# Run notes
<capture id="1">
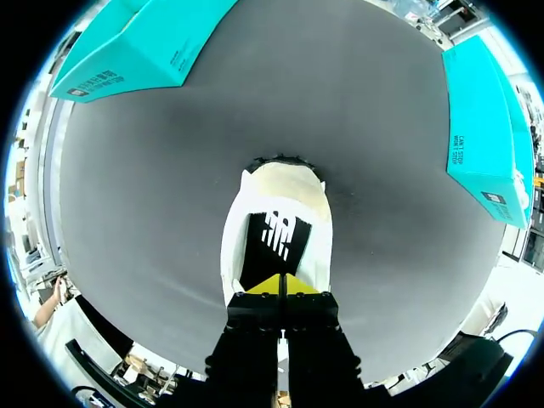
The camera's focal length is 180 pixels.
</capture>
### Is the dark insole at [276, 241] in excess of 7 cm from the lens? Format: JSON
{"value": true}

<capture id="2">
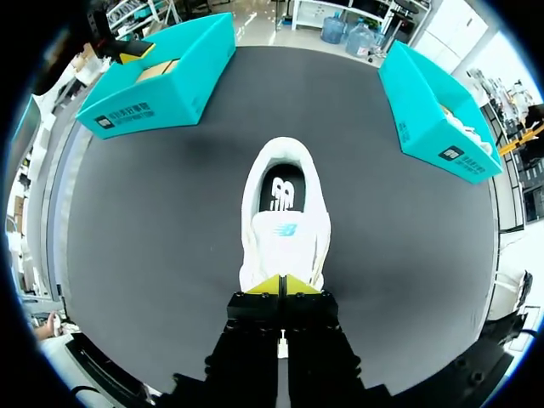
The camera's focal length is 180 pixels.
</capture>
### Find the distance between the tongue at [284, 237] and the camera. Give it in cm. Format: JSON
{"value_cm": 16.0}

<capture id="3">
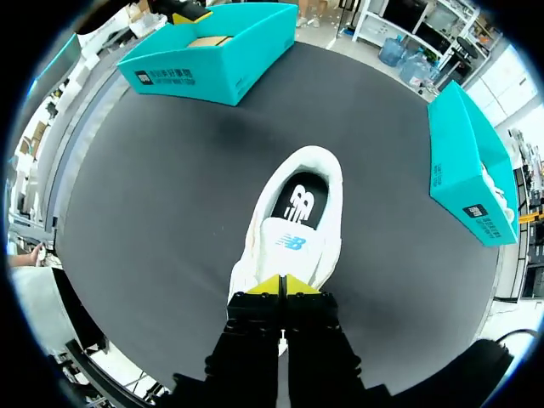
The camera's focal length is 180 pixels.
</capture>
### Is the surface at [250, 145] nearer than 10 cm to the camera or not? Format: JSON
{"value": false}

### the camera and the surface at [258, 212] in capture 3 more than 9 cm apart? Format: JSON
{"value": true}

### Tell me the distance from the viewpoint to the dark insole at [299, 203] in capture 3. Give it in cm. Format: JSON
{"value_cm": 26.0}

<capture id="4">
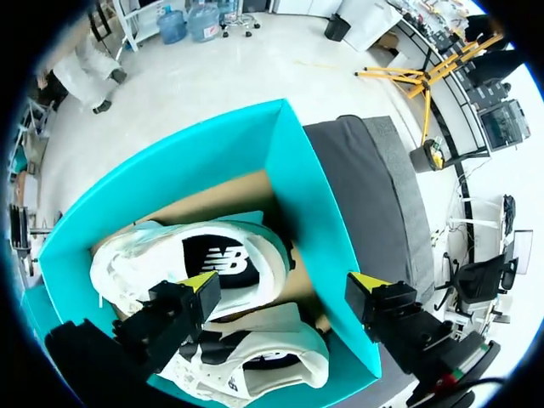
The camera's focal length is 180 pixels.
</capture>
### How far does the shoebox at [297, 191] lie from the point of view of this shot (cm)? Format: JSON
{"value_cm": 15.7}

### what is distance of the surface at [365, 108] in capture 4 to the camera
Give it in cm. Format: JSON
{"value_cm": 121.5}

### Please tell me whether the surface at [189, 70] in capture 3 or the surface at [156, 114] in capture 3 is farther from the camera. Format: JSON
{"value": "surface at [156, 114] in capture 3"}

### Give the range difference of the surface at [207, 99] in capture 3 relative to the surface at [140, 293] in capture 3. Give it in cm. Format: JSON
{"value_cm": 6.1}

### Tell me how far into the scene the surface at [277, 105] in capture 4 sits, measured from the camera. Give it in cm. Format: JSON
{"value_cm": 10.6}

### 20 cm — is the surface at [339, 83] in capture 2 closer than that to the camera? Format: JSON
{"value": false}

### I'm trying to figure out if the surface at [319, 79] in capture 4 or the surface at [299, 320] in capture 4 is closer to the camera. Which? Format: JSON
{"value": "surface at [299, 320] in capture 4"}

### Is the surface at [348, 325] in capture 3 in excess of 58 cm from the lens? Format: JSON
{"value": false}

